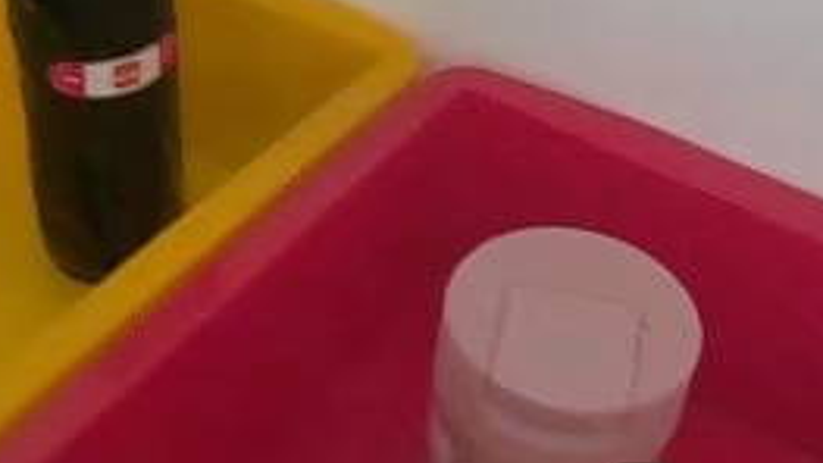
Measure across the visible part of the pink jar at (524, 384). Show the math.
Real size ≈ 4.9 cm
Edge pixels: (438, 336), (659, 459)
Size in the image = √((659 - 438)² + (459 - 336)²) = 253 px
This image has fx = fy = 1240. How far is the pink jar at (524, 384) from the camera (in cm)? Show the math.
Distance = focal length × real size / size in the image = 1240 × 4.9 / 253 = 24.0 cm
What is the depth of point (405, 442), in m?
0.310
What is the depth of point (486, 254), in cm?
24.9
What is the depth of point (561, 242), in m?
0.250
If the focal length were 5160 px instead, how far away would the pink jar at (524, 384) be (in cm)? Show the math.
Distance = focal length × real size / size in the image = 5160 × 4.9 / 253 = 99.9 cm
